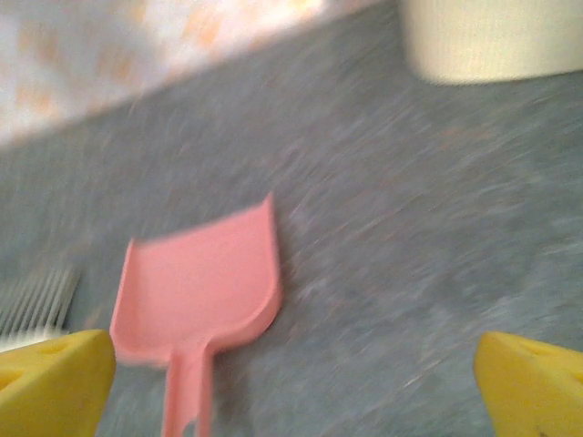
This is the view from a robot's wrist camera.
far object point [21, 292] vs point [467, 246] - Point [21, 292]
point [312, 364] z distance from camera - 24.2 cm
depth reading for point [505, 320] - 22.2 cm
